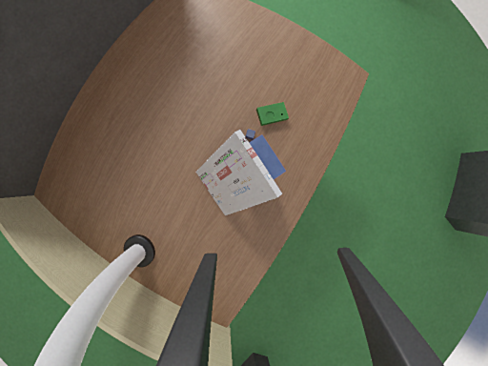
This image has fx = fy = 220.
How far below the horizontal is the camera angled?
85 deg
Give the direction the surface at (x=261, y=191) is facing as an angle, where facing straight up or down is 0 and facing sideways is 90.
59 deg
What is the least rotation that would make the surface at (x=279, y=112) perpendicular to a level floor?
90 deg
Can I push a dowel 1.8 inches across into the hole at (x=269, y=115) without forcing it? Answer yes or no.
no
